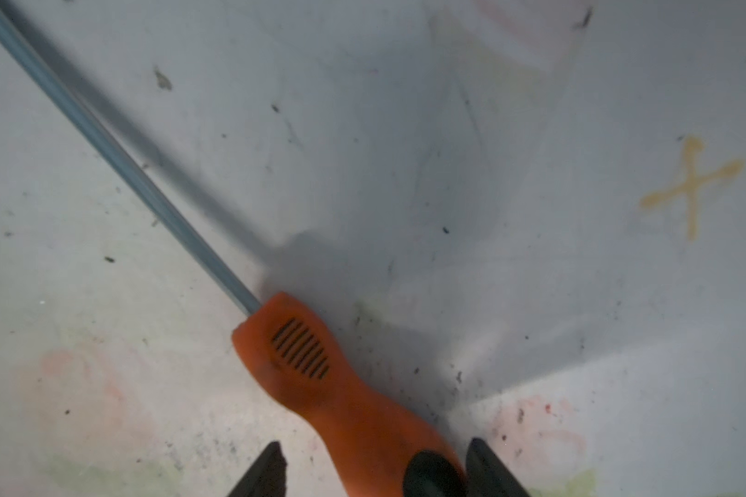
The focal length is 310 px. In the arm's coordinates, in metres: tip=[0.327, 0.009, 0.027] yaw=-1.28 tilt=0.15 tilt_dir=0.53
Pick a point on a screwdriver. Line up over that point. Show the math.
Screwdriver: at (376, 437)
Going straight down, the gripper lands at: (366, 457)
Error right in the image ≈ 0.002 m
Error up in the image ≈ 0.015 m
Image right, in the arm's axes = (cos(yaw), sin(yaw)) = (cos(-1.28), sin(-1.28)) = (0.287, -0.958)
Image up, in the arm's axes = (-sin(yaw), cos(yaw)) = (0.958, 0.287)
Move = error right * image right + error up * image up = 0.002 * (0.287, -0.958) + 0.015 * (0.958, 0.287) = (0.015, 0.002) m
Goal = tip + move = (0.327, 0.009) + (0.015, 0.002) = (0.342, 0.011) m
Distance to move = sqrt(0.015^2 + 0.002^2) = 0.015 m
Lined up to begin with (within 0.02 m)? 0.015 < 0.02, so yes
